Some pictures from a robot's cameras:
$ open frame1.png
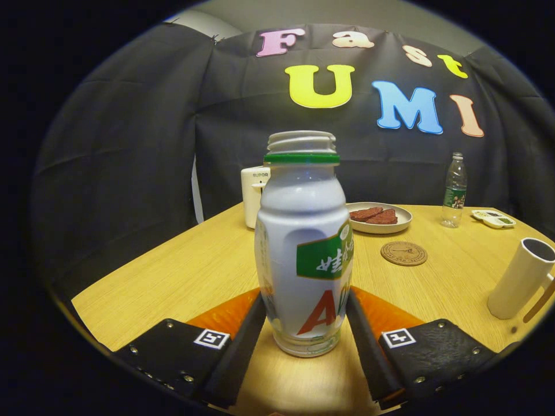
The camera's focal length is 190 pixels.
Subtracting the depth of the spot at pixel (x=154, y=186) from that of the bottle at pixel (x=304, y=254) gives -58 cm.
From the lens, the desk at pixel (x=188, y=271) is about 27 cm away.
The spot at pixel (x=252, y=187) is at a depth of 39 cm.
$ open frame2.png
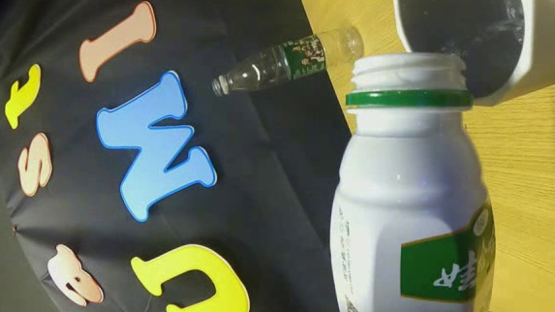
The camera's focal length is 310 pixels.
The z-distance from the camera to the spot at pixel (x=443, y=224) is 7 cm.
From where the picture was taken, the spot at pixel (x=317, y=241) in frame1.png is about 8 cm away.
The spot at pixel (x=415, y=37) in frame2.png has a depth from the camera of 13 cm.
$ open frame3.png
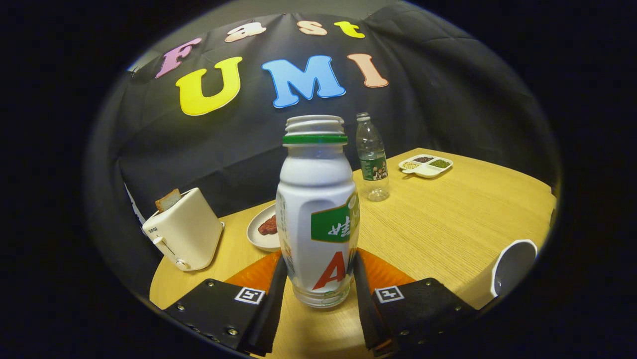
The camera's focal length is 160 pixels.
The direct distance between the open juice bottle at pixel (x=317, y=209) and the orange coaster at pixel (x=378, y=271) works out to 7 cm.
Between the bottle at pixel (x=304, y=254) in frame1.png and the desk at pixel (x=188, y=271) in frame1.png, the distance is 27 cm.
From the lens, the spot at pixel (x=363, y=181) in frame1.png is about 71 cm away.
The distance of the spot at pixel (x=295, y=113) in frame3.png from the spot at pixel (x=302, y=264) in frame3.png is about 64 cm.
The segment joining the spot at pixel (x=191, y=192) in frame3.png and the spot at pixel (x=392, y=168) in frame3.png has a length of 64 cm.
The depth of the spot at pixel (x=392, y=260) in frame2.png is 8 cm.
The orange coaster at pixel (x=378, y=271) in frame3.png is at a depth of 9 cm.
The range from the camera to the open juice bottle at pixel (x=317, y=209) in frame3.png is 8 cm.
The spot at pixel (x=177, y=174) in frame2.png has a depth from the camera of 80 cm.
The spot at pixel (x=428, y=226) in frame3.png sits 24 cm from the camera.
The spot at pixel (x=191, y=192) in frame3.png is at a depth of 31 cm.
